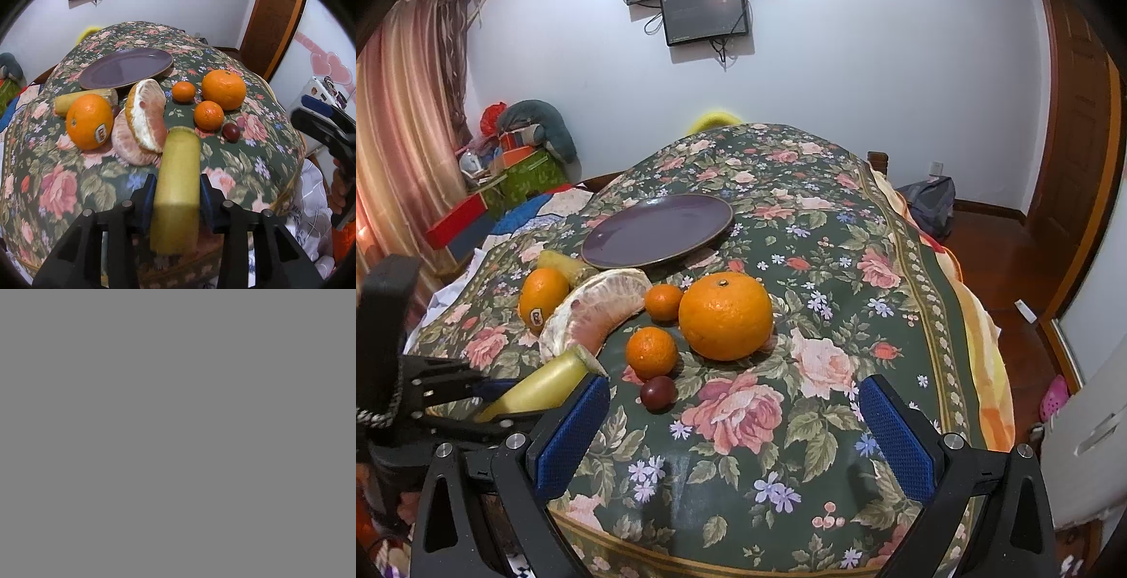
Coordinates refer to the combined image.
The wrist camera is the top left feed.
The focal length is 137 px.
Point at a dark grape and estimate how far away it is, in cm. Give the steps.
Position in the image: (232, 131)
Edge pixels: (222, 126), (239, 138)
Apparent span = sqrt((239 - 222)^2 + (138 - 126)^2) = 21 px
Real span ≈ 2.4 cm
Distance from the camera = focal length * real span / apparent span = 137 * 2.4 / 21 = 15.7 cm
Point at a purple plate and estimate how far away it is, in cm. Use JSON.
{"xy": [124, 67], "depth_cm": 23.4}
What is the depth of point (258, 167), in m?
0.136
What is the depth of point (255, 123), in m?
0.181
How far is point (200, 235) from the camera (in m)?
0.096
